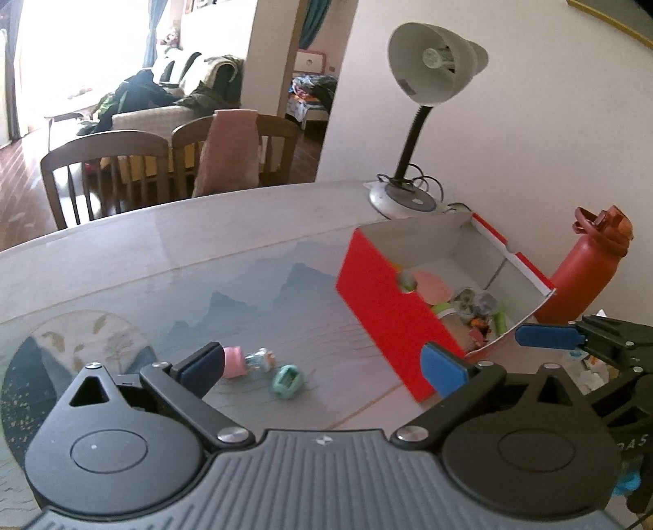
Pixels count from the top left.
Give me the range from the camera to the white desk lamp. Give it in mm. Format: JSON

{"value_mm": 389}

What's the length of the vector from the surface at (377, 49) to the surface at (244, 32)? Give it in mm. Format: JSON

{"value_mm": 1259}

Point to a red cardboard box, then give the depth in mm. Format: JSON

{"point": [388, 302], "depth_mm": 345}

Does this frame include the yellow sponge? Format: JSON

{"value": false}

